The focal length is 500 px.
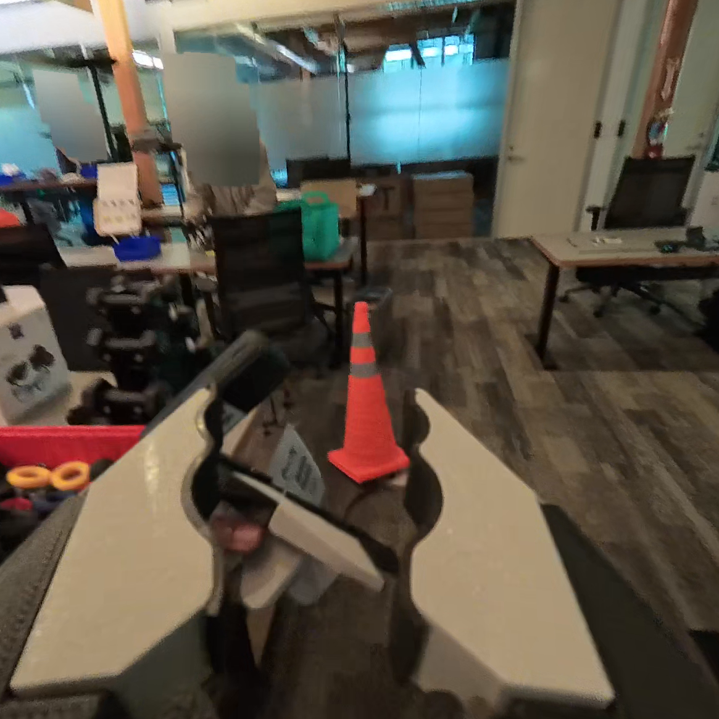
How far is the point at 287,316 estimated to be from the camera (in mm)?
2724

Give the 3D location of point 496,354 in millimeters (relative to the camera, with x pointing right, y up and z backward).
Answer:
(853, 0, -3334)

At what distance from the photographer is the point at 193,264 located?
9.726 ft

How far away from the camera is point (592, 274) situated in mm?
2852

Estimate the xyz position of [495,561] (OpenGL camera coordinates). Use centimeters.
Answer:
(2.1, -3.2, -7.7)

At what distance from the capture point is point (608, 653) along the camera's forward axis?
0.064 m

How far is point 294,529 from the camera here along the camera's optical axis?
0.230m

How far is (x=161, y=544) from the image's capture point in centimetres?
7.5

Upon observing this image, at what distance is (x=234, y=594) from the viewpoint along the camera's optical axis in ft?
0.835

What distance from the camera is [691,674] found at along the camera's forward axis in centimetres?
6.2

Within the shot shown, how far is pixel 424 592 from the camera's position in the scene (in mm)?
70
